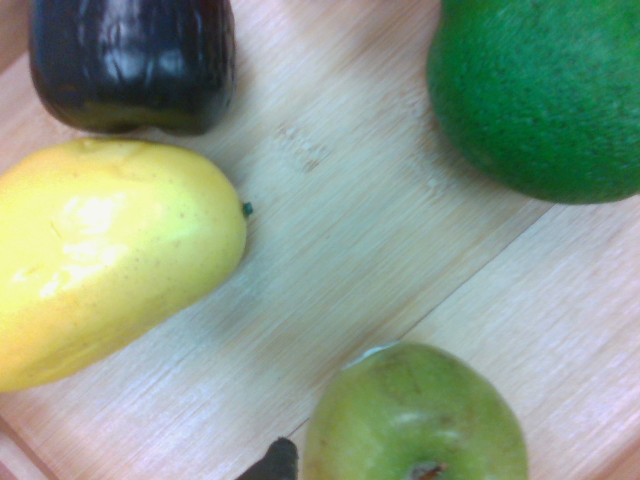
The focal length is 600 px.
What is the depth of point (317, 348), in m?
0.229
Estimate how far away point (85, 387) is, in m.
0.224
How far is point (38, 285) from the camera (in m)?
0.168
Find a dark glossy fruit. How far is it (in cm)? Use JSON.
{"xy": [130, 60], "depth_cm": 16.6}
